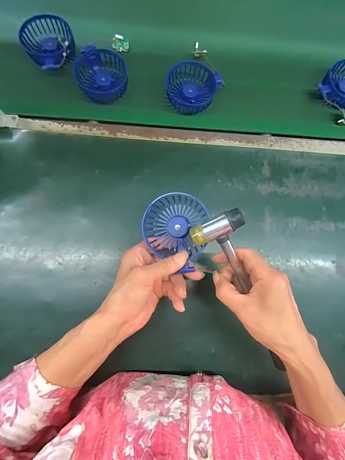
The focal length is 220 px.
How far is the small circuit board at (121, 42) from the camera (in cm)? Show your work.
Edges: (120, 34), (120, 52)
True span ≈ 3.5 cm
Span in pixels = 52 - 34 = 18 px
Depth = focal length · true span / span in pixels = 220 · 3.5 / 18 = 42.8 cm
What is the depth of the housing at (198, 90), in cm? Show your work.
Edges: (165, 85), (224, 85)
True span ≈ 10.5 cm
Span in pixels = 224 - 165 = 59 px
Depth = focal length · true span / span in pixels = 220 · 10.5 / 59 = 39.2 cm
